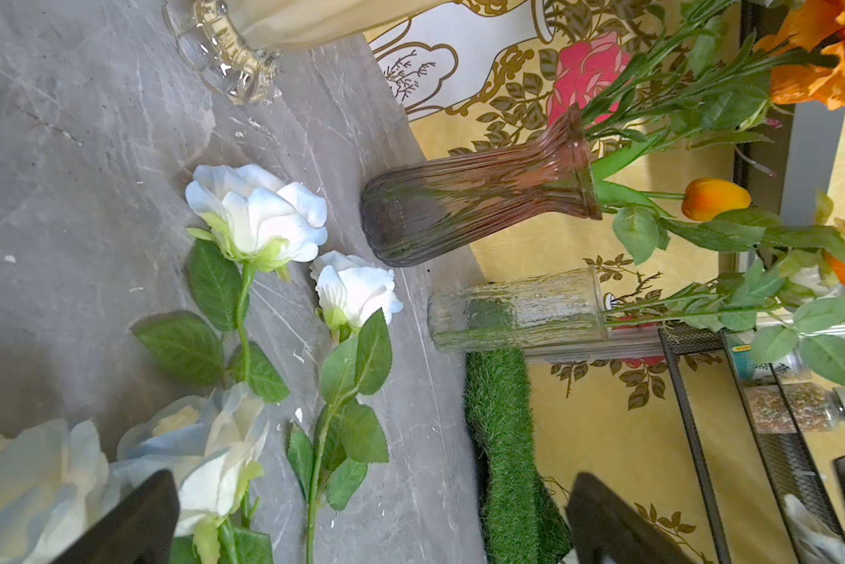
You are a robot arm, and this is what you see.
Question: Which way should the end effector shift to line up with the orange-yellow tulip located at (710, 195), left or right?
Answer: right

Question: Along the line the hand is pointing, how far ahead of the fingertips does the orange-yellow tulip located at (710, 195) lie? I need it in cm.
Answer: about 25.7 cm

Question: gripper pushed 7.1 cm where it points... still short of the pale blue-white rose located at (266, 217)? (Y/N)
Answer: Y

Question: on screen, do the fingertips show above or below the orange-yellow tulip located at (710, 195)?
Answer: below

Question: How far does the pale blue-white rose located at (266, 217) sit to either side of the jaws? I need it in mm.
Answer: left: 58 mm

